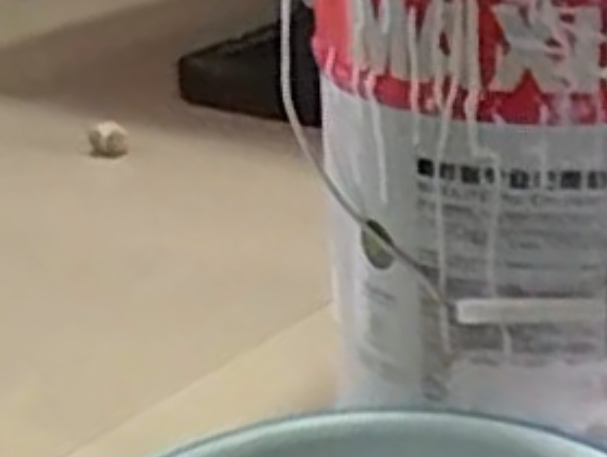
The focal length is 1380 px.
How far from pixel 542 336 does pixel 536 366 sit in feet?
0.063

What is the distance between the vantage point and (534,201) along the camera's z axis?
685mm

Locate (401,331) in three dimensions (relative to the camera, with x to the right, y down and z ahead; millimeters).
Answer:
(53, 56, 752)

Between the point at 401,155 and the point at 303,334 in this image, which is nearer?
the point at 401,155

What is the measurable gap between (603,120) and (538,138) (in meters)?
0.033

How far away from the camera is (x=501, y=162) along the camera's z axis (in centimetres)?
68.1

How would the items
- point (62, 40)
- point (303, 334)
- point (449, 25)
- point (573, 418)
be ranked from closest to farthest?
point (449, 25), point (573, 418), point (303, 334), point (62, 40)

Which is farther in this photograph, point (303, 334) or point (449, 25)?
point (303, 334)

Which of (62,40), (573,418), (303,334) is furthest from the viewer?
(62,40)

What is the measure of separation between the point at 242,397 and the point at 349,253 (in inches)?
6.94

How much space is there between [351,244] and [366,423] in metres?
0.143

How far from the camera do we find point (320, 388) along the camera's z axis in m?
0.944

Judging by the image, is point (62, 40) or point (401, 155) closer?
point (401, 155)

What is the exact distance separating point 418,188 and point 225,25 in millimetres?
1590

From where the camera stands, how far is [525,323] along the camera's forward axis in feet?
2.335

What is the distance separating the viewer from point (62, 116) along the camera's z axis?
5.831 feet

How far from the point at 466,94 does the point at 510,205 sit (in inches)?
2.40

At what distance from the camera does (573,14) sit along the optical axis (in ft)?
2.106

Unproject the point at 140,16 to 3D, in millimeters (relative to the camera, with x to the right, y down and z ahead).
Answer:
(-249, -323, 2092)

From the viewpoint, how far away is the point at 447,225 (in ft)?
2.327

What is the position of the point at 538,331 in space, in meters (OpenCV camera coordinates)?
(0.122, 0.053, 0.712)

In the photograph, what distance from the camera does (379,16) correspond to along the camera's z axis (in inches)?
27.29

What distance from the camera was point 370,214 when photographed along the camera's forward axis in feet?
2.450
